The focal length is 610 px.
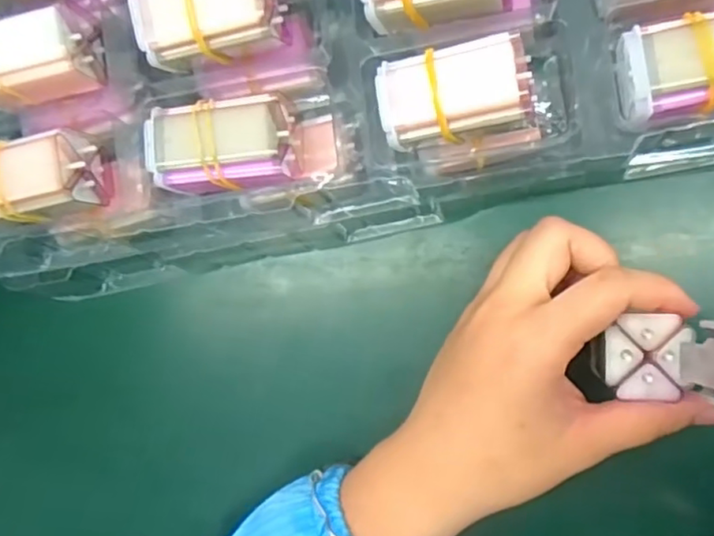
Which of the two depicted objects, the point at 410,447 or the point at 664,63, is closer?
the point at 664,63

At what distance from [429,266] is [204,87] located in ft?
0.46

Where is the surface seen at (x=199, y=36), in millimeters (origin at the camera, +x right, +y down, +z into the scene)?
(-65, -97, 263)

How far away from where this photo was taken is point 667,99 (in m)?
0.22

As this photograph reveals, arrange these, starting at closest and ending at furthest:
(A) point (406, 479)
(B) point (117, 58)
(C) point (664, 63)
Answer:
(C) point (664, 63), (A) point (406, 479), (B) point (117, 58)

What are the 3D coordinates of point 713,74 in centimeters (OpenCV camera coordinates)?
(13.0, -7.0, 21.2)

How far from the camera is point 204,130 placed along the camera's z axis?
0.861ft

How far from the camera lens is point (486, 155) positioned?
0.889 feet

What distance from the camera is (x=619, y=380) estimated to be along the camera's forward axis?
0.23 metres

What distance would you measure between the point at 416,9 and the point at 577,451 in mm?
189

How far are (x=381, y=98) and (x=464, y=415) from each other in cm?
13.1

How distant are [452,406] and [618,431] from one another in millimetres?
67

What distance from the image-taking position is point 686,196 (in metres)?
0.28

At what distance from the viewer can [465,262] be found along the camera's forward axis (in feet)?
0.99

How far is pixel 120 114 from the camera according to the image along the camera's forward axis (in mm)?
303

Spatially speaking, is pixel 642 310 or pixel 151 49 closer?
pixel 642 310

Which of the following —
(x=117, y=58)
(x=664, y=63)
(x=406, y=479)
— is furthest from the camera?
(x=117, y=58)

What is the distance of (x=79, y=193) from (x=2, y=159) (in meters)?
0.03

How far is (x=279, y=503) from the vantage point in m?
0.28

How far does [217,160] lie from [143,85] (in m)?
0.09

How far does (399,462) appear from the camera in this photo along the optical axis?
260 mm

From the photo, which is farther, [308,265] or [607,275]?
[308,265]

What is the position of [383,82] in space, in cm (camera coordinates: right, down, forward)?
(1.2, -7.3, 24.2)
